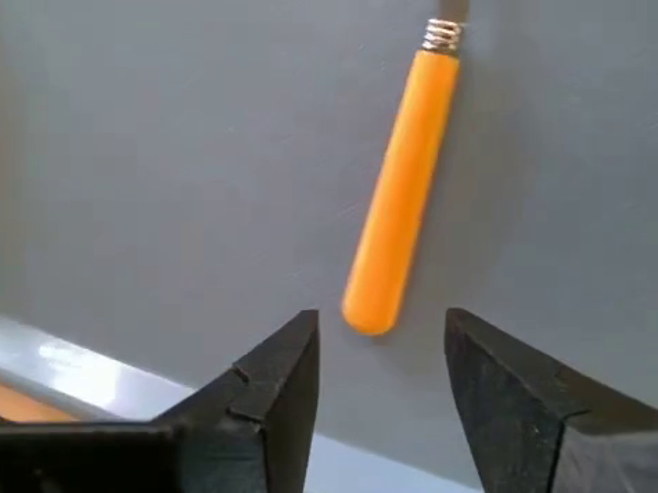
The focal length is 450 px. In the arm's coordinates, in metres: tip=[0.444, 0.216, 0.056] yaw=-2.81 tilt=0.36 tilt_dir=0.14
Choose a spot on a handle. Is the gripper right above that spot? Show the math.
Handle: at (384, 256)
Going straight down, the gripper lands at: (429, 259)
Gap right in the picture: about -0.014 m
Gap up in the picture: about 0.003 m
Picture right, in the arm's axes = (cos(yaw), sin(yaw)) = (cos(-2.81), sin(-2.81)) = (-0.946, -0.326)
Picture up, in the arm's axes = (-sin(yaw), cos(yaw)) = (0.326, -0.946)
Move = gap right * picture right + gap up * picture up = -0.014 * (-0.946, -0.326) + 0.003 * (0.326, -0.946) = (0.014, 0.002) m
Target = tip + move = (0.444, 0.216) + (0.014, 0.002) = (0.458, 0.218) m
Length of the move = sqrt(0.014^2 + 0.002^2) = 0.014 m
Lined up (within 0.02 m)? 0.014 < 0.02, so yes
